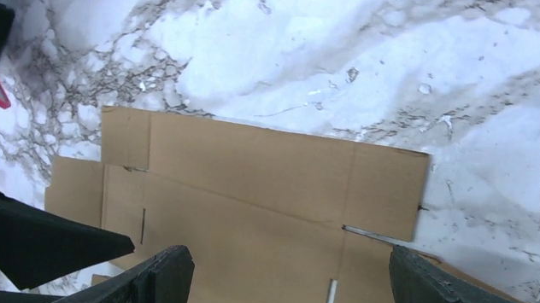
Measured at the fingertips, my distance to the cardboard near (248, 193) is 104 mm.
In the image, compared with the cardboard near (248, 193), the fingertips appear lower.
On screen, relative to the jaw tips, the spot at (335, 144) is higher.
